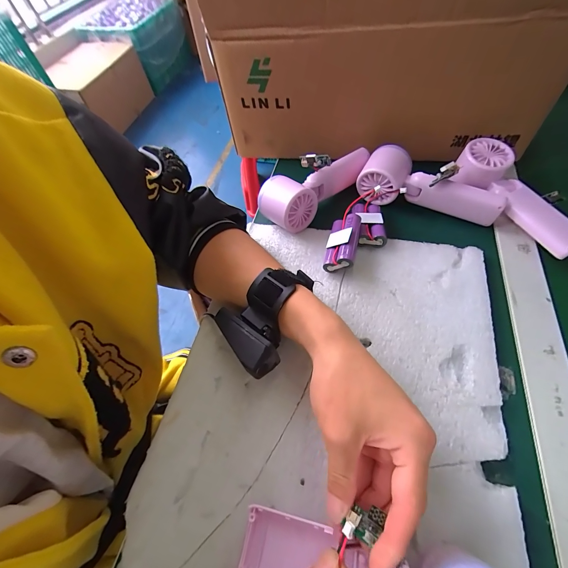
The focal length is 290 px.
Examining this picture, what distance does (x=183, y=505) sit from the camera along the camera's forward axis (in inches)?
8.61

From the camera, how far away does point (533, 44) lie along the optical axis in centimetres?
32.3

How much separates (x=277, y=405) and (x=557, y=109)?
25.39 inches

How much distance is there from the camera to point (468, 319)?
277 mm

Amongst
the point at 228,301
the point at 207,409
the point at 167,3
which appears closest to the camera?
the point at 207,409

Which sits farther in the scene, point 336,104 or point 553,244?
point 336,104

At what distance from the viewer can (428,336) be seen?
0.274 meters

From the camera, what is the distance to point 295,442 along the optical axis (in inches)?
9.40

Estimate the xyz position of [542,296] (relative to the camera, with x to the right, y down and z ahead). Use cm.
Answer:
(26.6, 1.3, 29.6)

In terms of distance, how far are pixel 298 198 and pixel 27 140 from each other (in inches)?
9.23

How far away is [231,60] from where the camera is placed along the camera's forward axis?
35.4 centimetres

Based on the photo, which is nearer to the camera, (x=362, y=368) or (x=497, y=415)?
(x=362, y=368)

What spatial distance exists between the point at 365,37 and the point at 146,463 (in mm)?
498

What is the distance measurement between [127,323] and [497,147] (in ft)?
1.478

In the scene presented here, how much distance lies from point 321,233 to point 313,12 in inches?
9.80

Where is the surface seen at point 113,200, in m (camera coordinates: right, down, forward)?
(-0.129, -0.063, 0.217)

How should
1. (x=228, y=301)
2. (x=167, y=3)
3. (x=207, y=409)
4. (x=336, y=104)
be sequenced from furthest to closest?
1. (x=167, y=3)
2. (x=336, y=104)
3. (x=228, y=301)
4. (x=207, y=409)

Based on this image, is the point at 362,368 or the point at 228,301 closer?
the point at 362,368

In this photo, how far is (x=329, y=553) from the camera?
0.172 metres

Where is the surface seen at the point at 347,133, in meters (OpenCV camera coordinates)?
(0.135, -0.322, 0.613)

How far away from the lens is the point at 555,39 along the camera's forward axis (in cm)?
31.4

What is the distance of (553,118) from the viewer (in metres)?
0.479

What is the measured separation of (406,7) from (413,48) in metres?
0.107
